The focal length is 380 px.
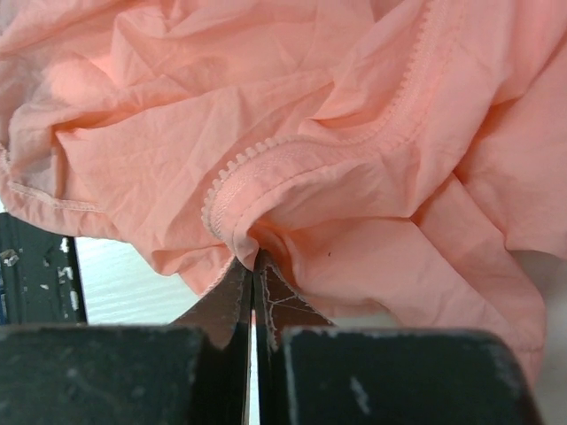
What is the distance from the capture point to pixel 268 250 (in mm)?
133

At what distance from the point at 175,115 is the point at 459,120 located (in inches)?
4.78

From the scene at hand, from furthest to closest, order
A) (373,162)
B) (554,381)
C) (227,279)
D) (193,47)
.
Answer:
(193,47)
(554,381)
(373,162)
(227,279)

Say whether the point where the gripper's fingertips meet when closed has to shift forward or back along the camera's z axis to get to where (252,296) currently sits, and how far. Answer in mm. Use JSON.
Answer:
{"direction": "back", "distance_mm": 51}

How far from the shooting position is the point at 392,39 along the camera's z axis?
141 mm

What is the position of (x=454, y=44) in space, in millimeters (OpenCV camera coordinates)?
(58, -57, 135)

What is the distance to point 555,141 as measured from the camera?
122 millimetres

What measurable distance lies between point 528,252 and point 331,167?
0.299 feet

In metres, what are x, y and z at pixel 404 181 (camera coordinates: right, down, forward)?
(0.042, -0.011, 0.136)

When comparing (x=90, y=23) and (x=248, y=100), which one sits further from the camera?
(x=90, y=23)

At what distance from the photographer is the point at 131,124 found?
18.6cm

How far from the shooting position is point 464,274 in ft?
0.48

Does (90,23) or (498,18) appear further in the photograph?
(90,23)

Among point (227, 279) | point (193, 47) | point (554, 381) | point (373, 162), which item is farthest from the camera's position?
point (193, 47)

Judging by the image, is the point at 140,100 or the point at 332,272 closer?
the point at 332,272

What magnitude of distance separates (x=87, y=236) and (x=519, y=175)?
0.21m

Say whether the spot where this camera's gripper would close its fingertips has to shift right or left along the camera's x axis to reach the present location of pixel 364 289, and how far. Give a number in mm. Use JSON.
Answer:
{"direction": "right", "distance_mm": 41}

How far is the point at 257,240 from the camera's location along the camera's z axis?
129 millimetres

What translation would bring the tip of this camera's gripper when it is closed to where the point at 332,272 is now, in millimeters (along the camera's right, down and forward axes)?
(30, 5, -7)

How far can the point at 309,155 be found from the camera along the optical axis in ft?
0.43

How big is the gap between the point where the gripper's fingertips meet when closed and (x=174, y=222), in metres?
0.04

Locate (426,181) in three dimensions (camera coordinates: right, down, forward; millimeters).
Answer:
(49, -11, 134)

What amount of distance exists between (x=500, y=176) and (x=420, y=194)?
26mm

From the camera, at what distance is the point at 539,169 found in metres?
0.12

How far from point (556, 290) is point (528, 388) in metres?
0.15

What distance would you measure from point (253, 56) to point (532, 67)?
0.12 m

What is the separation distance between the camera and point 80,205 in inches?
8.63
